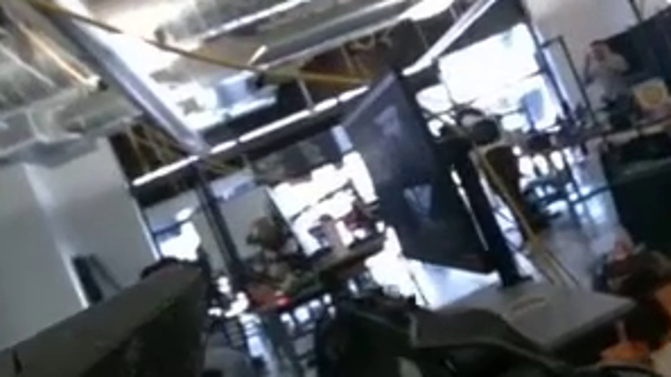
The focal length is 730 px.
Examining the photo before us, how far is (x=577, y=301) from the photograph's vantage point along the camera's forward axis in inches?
52.41

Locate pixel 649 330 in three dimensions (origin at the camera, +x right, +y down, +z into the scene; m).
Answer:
(1.395, 0.629, 3.157)

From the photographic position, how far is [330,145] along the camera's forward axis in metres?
5.12

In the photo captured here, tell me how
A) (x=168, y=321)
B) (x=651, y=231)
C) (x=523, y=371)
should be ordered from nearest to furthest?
1. (x=168, y=321)
2. (x=523, y=371)
3. (x=651, y=231)

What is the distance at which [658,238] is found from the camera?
4774mm

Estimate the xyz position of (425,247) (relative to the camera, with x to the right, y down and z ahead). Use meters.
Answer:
(0.172, 0.108, 1.366)

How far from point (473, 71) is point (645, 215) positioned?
1589mm

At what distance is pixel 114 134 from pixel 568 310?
4590 millimetres

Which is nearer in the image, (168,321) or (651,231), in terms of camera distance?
(168,321)

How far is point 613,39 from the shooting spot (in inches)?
200.32

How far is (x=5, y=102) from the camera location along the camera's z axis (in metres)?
4.93

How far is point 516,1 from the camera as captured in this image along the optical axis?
526.2cm

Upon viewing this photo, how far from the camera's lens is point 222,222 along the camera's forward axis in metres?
5.17

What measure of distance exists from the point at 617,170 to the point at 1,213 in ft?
14.24

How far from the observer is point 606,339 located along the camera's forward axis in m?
1.19

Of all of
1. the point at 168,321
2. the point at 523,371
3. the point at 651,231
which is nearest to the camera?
the point at 168,321

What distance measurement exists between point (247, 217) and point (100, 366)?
5054mm

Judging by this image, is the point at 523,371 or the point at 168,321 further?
the point at 523,371

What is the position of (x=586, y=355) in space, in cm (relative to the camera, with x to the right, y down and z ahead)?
(41.5, 27.5, 118.5)

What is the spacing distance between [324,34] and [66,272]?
2.52 metres

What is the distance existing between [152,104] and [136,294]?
5.00 m

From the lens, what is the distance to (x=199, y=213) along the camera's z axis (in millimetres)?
5266

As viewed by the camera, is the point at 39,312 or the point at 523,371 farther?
the point at 39,312
